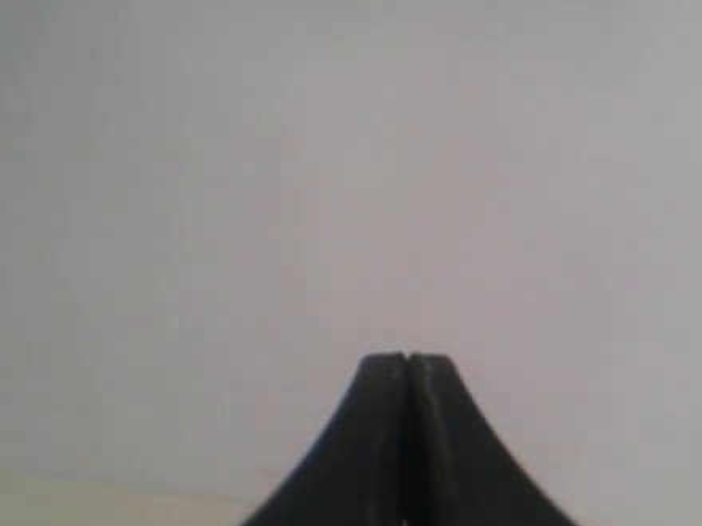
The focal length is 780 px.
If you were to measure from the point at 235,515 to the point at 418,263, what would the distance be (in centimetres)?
26.2

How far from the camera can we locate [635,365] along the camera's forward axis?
0.606 m

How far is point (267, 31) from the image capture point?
0.552 meters

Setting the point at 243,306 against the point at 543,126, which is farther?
the point at 243,306

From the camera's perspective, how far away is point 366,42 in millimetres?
546

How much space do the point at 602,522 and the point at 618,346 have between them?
155mm

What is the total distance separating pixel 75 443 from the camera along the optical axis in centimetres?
67.8

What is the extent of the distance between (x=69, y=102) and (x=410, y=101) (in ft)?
0.815

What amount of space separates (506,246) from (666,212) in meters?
0.119

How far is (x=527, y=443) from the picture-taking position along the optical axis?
2.090 ft

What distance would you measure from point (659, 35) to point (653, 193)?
0.370 feet

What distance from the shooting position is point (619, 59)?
532mm

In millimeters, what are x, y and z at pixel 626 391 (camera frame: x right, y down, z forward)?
(216, 100, 614)

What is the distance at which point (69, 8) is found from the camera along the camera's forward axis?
562 mm

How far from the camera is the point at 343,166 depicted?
577mm

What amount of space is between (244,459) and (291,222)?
209 millimetres

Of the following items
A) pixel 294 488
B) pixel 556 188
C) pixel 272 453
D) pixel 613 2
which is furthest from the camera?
pixel 272 453

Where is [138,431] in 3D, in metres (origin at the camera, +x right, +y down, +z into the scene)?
(-0.172, 0.136, 0.669)

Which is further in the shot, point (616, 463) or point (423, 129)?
point (616, 463)

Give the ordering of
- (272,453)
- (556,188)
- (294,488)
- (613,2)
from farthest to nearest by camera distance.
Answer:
1. (272,453)
2. (556,188)
3. (613,2)
4. (294,488)

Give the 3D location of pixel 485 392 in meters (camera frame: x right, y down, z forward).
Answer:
(0.107, 0.103, 0.626)

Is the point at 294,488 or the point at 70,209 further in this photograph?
the point at 70,209

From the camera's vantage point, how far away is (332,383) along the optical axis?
2.090ft
